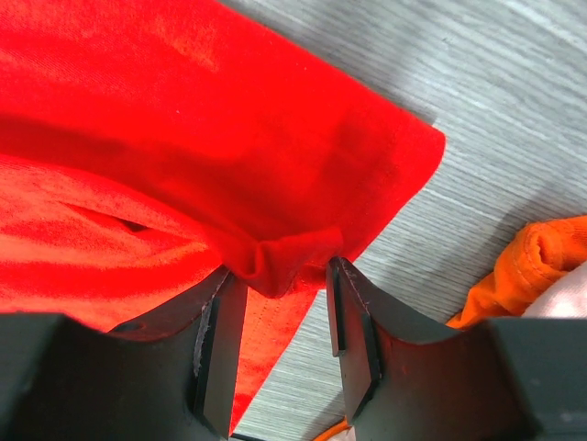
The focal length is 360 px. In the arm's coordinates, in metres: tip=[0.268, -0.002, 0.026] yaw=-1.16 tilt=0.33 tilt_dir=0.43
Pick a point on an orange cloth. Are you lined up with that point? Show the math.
Orange cloth: pixel (547, 250)
Going straight down, the gripper lands at: (288, 263)
Offset right in the picture ≈ 0.102 m
Offset up in the picture ≈ 0.011 m
Picture right, in the arm's axes = (cos(yaw), sin(yaw)) = (cos(-1.16), sin(-1.16)) = (0.399, -0.917)
Picture up, in the arm's axes = (-sin(yaw), cos(yaw)) = (0.917, 0.399)
Move = offset right × picture right + offset up × picture up = 0.102 × (0.399, -0.917) + 0.011 × (0.917, 0.399) = (0.051, -0.089) m
New position = tip + move = (0.268, -0.002) + (0.051, -0.089) = (0.319, -0.091) m
Length of the move = √(0.051² + (-0.089)²) = 0.103 m
Lined up (within 0.02 m)? 0.103 ≥ 0.02, so no
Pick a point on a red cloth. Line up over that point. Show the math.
Red cloth: pixel (178, 142)
Going straight down, the gripper lands at: (288, 263)
Offset right in the picture ≈ -0.041 m
Offset up in the picture ≈ 0.048 m
Picture right, in the arm's axes = (cos(yaw), sin(yaw)) = (cos(-1.16), sin(-1.16)) = (0.399, -0.917)
Picture up, in the arm's axes = (-sin(yaw), cos(yaw)) = (0.917, 0.399)
Move = offset right × picture right + offset up × picture up = -0.041 × (0.399, -0.917) + 0.048 × (0.917, 0.399) = (0.028, 0.057) m
New position = tip + move = (0.268, -0.002) + (0.028, 0.057) = (0.296, 0.055) m
Length of the move = √(0.028² + 0.057²) = 0.064 m
Lined up already (within 0.02 m)? 0.064 ≥ 0.02, so no
